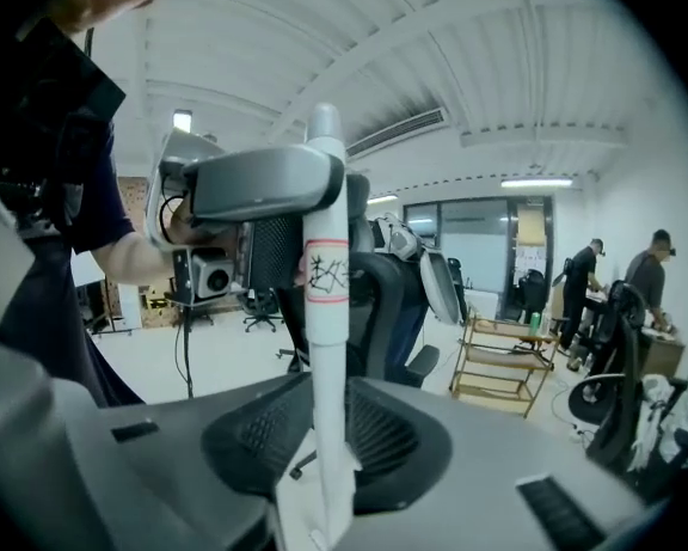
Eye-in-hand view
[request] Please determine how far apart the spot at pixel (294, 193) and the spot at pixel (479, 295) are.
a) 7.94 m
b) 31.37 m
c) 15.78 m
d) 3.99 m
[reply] d
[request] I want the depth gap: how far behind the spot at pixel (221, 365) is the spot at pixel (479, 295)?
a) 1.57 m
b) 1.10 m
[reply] a
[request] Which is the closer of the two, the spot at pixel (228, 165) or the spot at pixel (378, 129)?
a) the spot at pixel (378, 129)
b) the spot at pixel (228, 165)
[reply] b
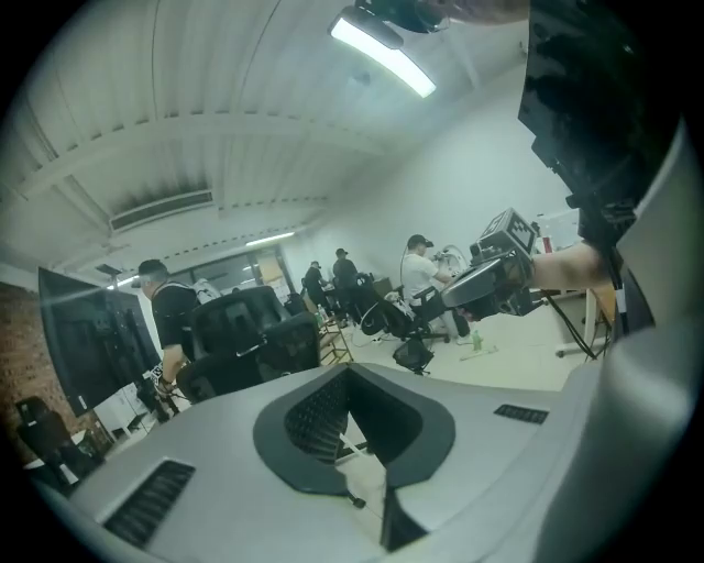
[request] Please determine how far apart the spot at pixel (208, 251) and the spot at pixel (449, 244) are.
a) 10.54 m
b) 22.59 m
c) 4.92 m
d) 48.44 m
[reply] c
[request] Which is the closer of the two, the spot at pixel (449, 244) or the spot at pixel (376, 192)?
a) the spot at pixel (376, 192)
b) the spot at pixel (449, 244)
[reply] b
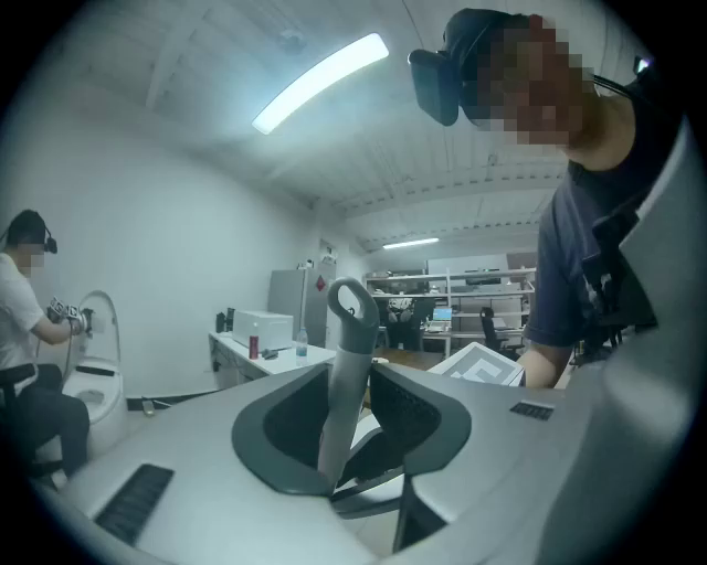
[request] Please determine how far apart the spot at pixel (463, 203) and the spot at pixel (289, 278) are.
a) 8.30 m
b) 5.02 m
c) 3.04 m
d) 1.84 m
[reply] c
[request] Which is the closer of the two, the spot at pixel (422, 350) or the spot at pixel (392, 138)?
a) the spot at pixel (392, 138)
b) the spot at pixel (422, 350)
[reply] a
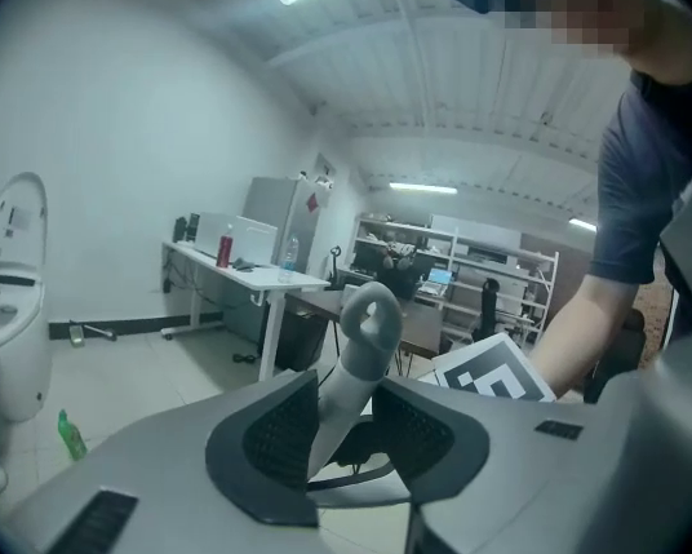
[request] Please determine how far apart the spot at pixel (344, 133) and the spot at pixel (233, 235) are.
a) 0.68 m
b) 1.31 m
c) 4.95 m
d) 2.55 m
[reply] d
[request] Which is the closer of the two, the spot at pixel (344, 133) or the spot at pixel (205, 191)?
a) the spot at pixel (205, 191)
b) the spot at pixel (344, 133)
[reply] a
